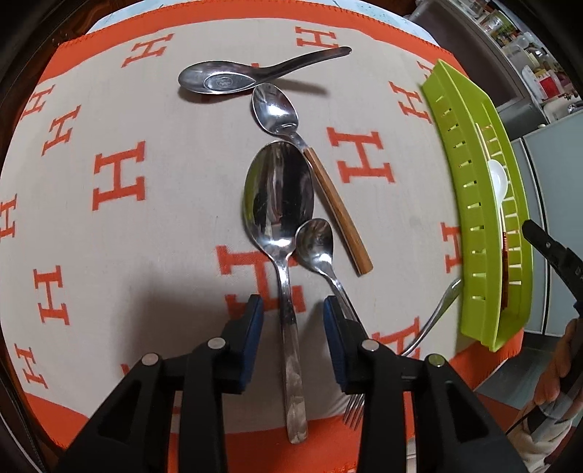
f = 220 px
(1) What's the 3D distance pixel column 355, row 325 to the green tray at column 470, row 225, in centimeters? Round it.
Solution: 16 cm
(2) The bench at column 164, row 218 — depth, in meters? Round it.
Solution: 0.12 m
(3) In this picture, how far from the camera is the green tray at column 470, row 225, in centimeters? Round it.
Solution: 15 cm
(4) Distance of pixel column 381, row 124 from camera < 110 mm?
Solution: Nope
